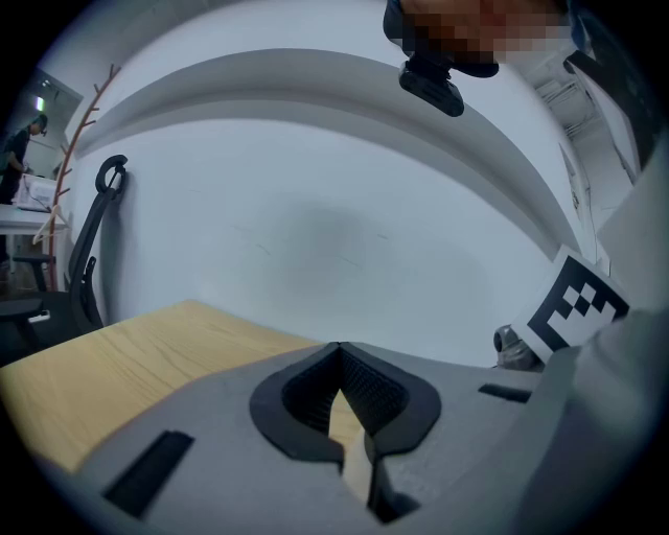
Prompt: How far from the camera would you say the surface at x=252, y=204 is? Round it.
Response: about 38 centimetres

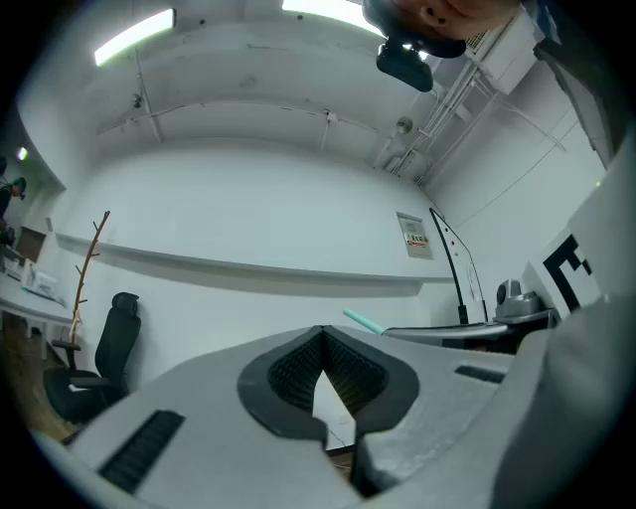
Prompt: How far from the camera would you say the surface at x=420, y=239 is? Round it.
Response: about 151 centimetres

